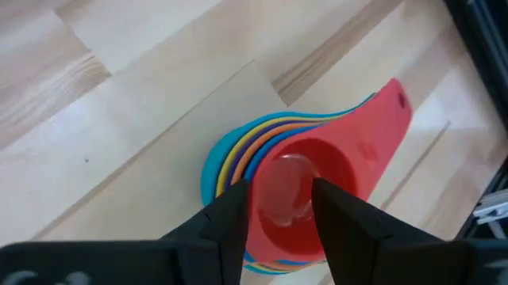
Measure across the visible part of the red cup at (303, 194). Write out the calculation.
Real span ≈ 11.1 cm
Edges: (255, 260), (381, 89)
Span in pixels = √((381 − 255)² + (260 − 89)²) = 212 px
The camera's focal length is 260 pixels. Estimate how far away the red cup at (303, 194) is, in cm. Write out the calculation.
Distance from the camera = focal length × real span ÷ span in pixels = 260 × 11.1 ÷ 212 = 13.6 cm
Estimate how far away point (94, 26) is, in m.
0.15
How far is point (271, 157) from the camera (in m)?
0.11
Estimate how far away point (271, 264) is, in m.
0.12
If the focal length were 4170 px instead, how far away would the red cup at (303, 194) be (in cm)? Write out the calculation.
Distance from the camera = focal length × real span ÷ span in pixels = 4170 × 11.1 ÷ 212 = 218.3 cm
